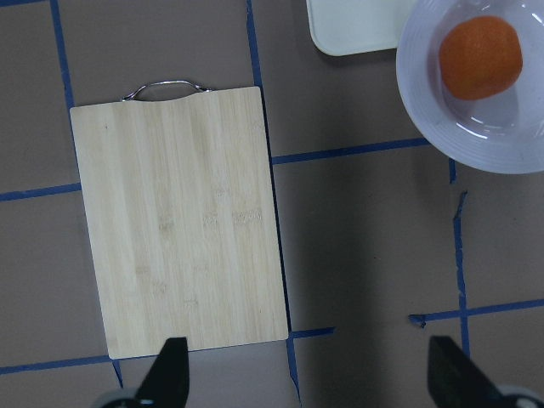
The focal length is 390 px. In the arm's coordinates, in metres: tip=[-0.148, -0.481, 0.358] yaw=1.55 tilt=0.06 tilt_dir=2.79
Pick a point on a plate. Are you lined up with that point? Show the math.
Plate: pixel (494, 133)
Where the gripper would land: (280, 233)
Offset right in the picture ≈ 0.245 m
Offset up in the picture ≈ 0.118 m
Picture right, in the arm's axes = (cos(yaw), sin(yaw)) = (cos(1.55), sin(1.55)) = (0.021, 1.000)
Picture up, in the arm's axes = (-sin(yaw), cos(yaw)) = (-1.000, 0.021)
Move = offset right × picture right + offset up × picture up = 0.245 × (0.021, 1.000) + 0.118 × (-1.000, 0.021) = (-0.113, 0.247) m
Target = tip + move = (-0.148, -0.481) + (-0.113, 0.247) = (-0.261, -0.234) m
Distance to move = √((-0.113)² + 0.247²) = 0.272 m
Lined up (within 0.02 m)? 0.272 ≥ 0.02, so no
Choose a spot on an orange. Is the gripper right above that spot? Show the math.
Orange: pixel (480, 51)
Where the gripper would land: (280, 233)
Offset right in the picture ≈ 0.196 m
Offset up in the picture ≈ 0.192 m
Picture right, in the arm's axes = (cos(yaw), sin(yaw)) = (cos(1.55), sin(1.55)) = (0.021, 1.000)
Picture up, in the arm's axes = (-sin(yaw), cos(yaw)) = (-1.000, 0.021)
Move = offset right × picture right + offset up × picture up = 0.196 × (0.021, 1.000) + 0.192 × (-1.000, 0.021) = (-0.188, 0.200) m
Target = tip + move = (-0.148, -0.481) + (-0.188, 0.200) = (-0.336, -0.281) m
Distance to move = √((-0.188)² + 0.200²) = 0.274 m
Lined up (within 0.02 m)? 0.274 ≥ 0.02, so no
